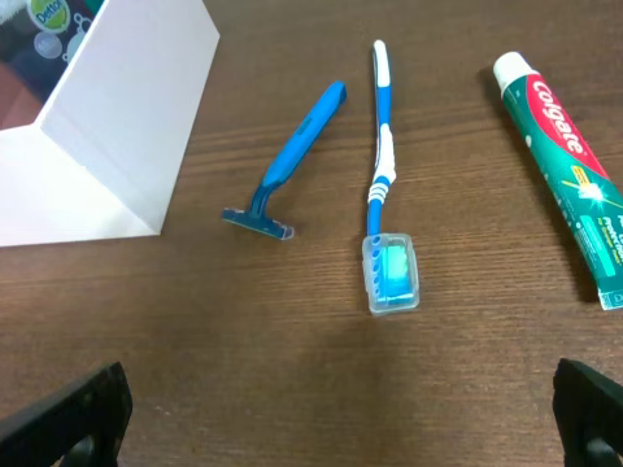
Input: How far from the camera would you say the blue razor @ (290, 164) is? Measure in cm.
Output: The depth is 23.6 centimetres.
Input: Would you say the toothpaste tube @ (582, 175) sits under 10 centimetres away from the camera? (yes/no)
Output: no
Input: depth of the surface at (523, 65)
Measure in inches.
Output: 8.6 inches, roughly.
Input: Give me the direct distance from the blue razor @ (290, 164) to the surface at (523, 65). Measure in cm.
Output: The distance is about 13.7 centimetres.
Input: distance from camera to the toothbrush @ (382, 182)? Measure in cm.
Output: Roughly 21.7 centimetres.
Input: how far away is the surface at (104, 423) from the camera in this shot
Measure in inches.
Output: Depth: 3.5 inches.
